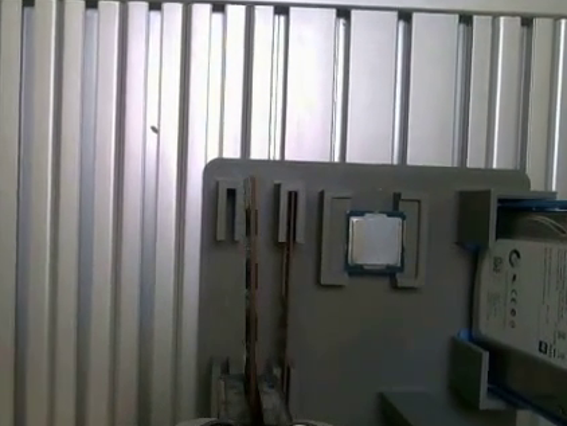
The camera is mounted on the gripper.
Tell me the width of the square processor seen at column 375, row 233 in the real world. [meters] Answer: It's about 0.034 meters across.
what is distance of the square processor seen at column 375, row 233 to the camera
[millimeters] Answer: The square processor seen at column 375, row 233 sits about 319 millimeters away.
